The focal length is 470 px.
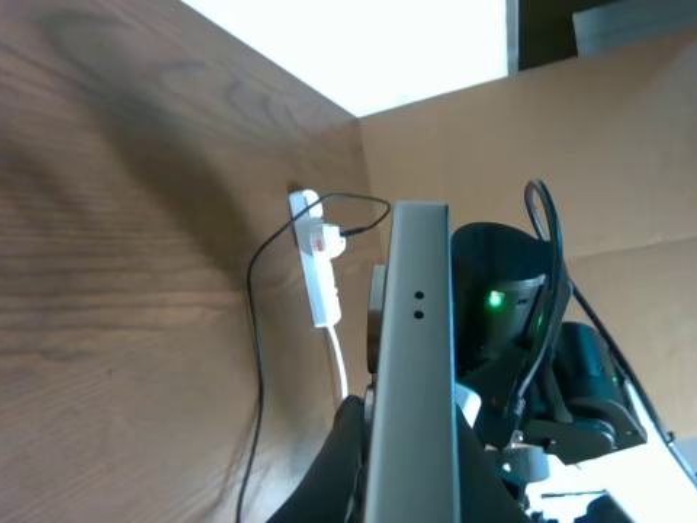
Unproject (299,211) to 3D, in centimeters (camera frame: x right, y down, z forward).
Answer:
(-7.0, -7.4, 71.2)

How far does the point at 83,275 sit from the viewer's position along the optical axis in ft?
1.207

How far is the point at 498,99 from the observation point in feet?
3.244

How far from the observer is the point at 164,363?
0.429 metres

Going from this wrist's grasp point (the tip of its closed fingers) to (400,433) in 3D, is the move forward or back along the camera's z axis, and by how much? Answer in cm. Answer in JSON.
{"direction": "back", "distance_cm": 2.3}

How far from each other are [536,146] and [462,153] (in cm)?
15.7

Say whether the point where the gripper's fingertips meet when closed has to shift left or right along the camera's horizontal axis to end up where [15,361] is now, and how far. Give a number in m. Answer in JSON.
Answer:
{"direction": "left", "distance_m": 0.215}

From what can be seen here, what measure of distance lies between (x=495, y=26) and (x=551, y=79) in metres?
0.246

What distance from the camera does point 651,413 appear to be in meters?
0.300

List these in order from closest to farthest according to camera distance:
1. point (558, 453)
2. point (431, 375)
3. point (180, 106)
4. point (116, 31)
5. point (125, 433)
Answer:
point (431, 375), point (558, 453), point (125, 433), point (116, 31), point (180, 106)

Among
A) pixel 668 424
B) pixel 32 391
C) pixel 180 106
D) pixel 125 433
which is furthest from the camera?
pixel 668 424

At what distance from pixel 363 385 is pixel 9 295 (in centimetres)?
60.7

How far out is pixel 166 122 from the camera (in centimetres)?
48.4

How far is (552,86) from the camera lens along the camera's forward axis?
945 mm

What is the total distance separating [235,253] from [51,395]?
25.6cm

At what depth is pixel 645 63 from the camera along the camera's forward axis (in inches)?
34.40

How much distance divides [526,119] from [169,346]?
0.845 meters

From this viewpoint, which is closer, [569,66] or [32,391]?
[32,391]

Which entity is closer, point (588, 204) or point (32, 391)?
point (32, 391)

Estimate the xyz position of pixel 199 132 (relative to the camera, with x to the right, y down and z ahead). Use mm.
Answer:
(-161, -140, 532)

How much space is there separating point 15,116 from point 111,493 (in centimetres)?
27.3

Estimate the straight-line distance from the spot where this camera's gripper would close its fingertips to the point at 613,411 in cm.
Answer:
22.6

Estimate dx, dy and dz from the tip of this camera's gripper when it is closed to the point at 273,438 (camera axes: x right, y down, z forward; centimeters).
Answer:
(-9.5, 17.4, 46.9)

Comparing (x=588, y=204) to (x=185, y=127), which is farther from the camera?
(x=588, y=204)

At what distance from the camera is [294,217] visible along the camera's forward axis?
709mm

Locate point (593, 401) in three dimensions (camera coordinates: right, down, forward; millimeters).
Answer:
(142, 82, 260)

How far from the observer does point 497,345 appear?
245 mm
